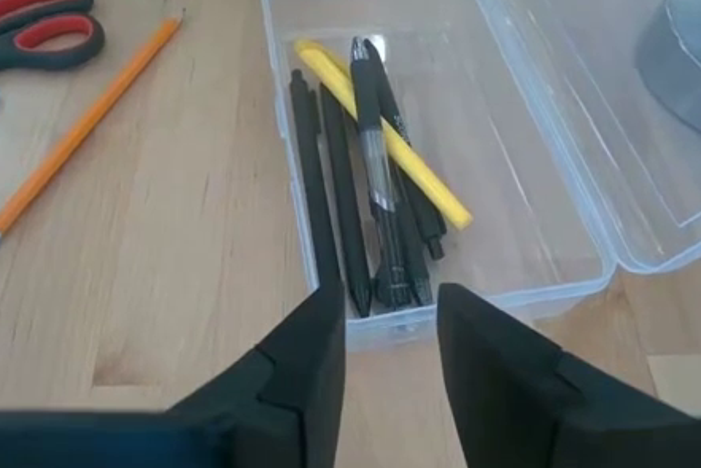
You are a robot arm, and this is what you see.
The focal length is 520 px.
From the hand camera's perspective, the yellow marker at (x=388, y=139) is offset from the gripper centerline by 8 mm up.
The camera sees the yellow marker at (x=388, y=139) at a depth of 257 mm.
